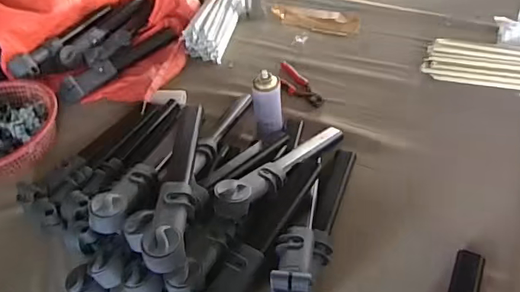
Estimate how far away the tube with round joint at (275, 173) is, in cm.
93.4
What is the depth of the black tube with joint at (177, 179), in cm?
83.3
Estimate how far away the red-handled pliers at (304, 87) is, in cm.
118.8
